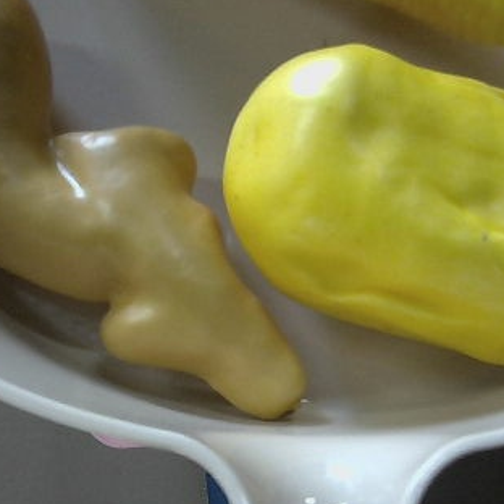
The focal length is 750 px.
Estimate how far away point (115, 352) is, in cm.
16.9
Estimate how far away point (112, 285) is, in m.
0.168
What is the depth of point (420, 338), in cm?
16.9
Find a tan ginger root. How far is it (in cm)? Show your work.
Location: (70, 201)
Opposite edges: (25, 280), (162, 130)
Size in pixels = sqrt((162 - 25)^2 + (280 - 130)^2) = 203 px
Real size ≈ 4.7 cm
Distance = focal length * real size / size in pixels = 750 * 4.7 / 203 = 17.4 cm
